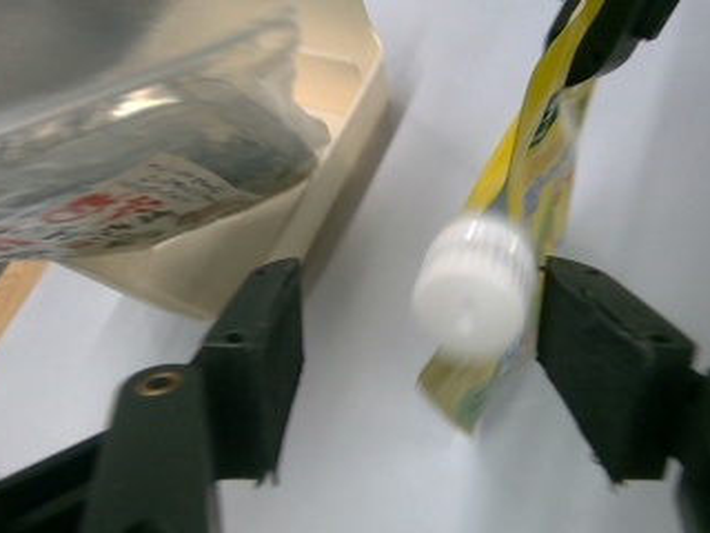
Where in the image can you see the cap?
[475,280]

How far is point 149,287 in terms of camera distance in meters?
0.35

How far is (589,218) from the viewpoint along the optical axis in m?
0.29

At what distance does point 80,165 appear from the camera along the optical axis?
154 mm

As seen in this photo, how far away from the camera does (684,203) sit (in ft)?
0.90

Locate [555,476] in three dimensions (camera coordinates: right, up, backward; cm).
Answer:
(10.2, -10.6, -23.9)

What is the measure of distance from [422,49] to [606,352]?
1.147 ft

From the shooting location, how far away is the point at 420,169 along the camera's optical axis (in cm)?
33.2

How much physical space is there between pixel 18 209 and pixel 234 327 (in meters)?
0.12

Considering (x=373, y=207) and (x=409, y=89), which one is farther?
(x=409, y=89)

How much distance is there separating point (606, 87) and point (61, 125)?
0.32 meters

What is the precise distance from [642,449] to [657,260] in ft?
0.77

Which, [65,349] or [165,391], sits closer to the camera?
[165,391]

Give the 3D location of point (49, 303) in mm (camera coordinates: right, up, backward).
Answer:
(-235, -28, -374)

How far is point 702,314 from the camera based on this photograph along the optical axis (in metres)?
0.25

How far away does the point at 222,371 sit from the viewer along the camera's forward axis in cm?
7.3

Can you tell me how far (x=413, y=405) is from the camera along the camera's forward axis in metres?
0.27

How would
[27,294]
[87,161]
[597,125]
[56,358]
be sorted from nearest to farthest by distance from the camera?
[87,161] → [597,125] → [56,358] → [27,294]
